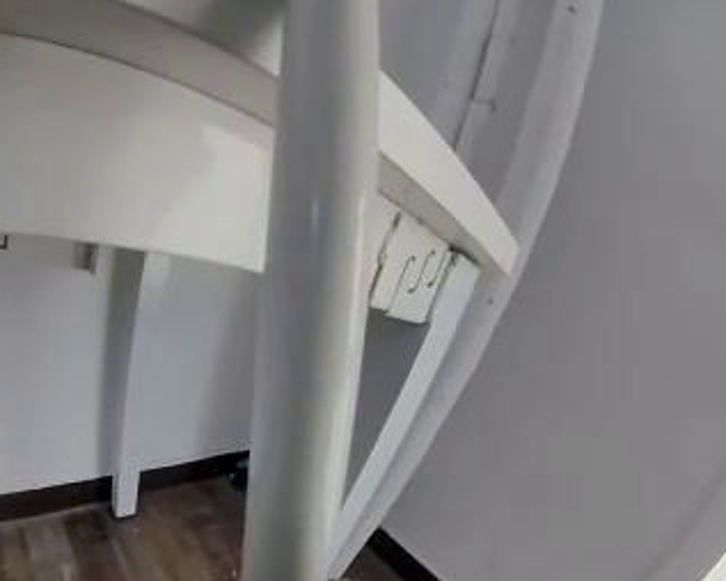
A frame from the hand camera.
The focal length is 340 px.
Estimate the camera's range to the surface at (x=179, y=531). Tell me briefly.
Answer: 604mm, roughly.
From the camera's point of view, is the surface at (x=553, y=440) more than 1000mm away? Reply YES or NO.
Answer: NO.
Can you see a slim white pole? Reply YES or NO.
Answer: YES.
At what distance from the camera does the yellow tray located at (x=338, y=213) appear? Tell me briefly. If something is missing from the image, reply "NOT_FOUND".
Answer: NOT_FOUND
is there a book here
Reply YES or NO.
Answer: NO.
